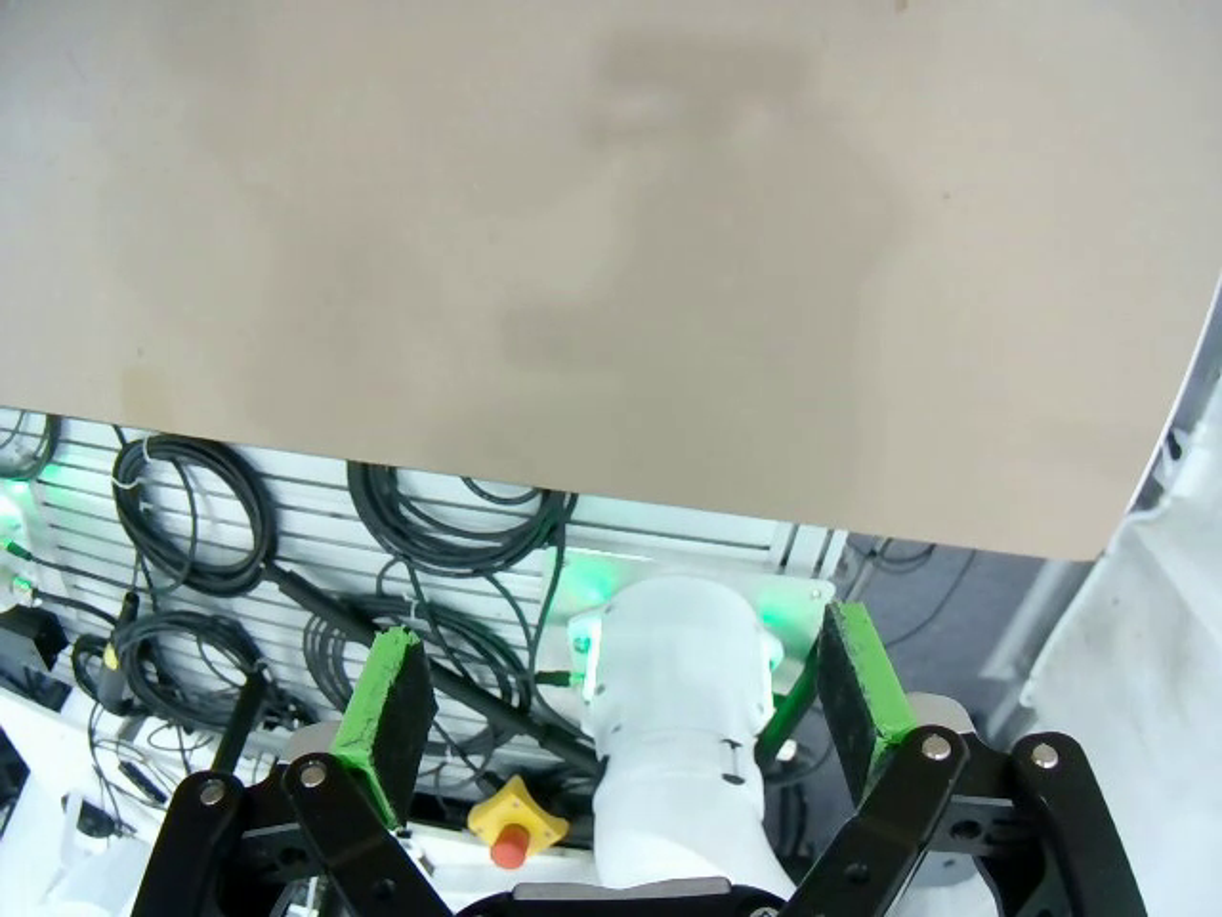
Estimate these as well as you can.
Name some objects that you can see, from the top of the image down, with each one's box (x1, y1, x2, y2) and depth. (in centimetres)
- coiled black cable: [0, 411, 63, 481], 53.2 cm
- coiled black cable: [113, 434, 277, 598], 58.9 cm
- coiled black cable: [348, 462, 577, 577], 54.9 cm
- coiled black cable: [302, 594, 529, 766], 61.1 cm
- coiled black cable: [115, 611, 315, 730], 64.6 cm
- yellow emergency stop button: [468, 776, 569, 869], 65.2 cm

